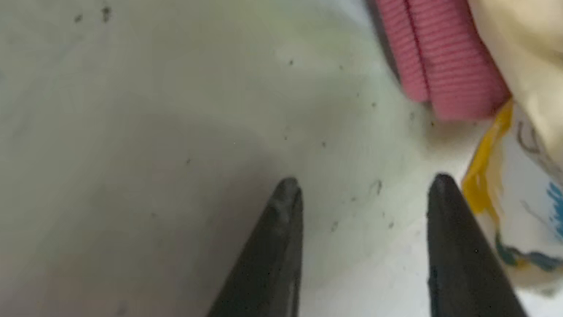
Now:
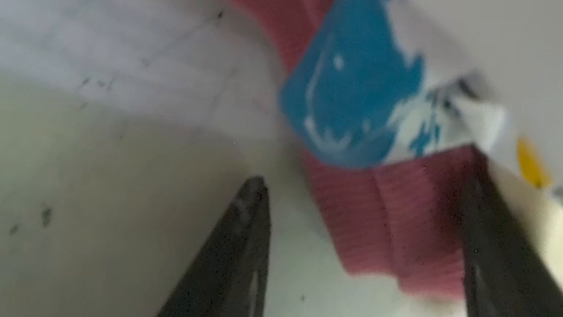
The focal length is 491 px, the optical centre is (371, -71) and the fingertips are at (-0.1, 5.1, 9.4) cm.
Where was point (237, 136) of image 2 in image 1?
out of view
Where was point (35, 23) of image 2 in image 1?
out of view
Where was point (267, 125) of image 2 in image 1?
out of view
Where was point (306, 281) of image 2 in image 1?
[328, 125]
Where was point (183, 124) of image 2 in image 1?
out of view
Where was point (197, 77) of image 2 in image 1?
out of view
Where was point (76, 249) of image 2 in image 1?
[131, 52]
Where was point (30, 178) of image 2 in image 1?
out of view
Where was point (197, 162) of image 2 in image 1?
[234, 0]
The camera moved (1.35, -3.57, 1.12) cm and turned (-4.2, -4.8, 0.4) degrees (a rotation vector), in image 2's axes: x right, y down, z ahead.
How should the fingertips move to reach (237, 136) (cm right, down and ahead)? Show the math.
Same point in image 1: out of view, so can't triangulate
Estimated depth ≈ 9.9 cm
Right of the camera ≈ -2.7 cm
Down from the camera ≈ 3.9 cm
Offset = (right, down, depth) - fingertips = (-2.7, 3.9, 9.9) - (-0.1, 5.1, 9.4) = (-2.6, -1.2, 0.5) cm
Is that point where the fingertips would close? maybe
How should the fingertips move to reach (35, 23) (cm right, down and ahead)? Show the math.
Same point in image 1: out of view, so can't triangulate
Estimated depth ≈ 8.1 cm
Right of the camera = (x - centre x) * depth / focal length = (35 - 371) * 8.1 / 491 = -5.5 cm
Down from the camera = (y - centre y) * depth / focal length = (23 - (-71)) * 8.1 / 491 = 1.6 cm
Offset = (right, down, depth) - fingertips = (-5.5, 1.6, 8.1) - (-0.1, 5.1, 9.4) = (-5.4, -3.5, -1.3) cm
Is that point where the fingertips would close? no
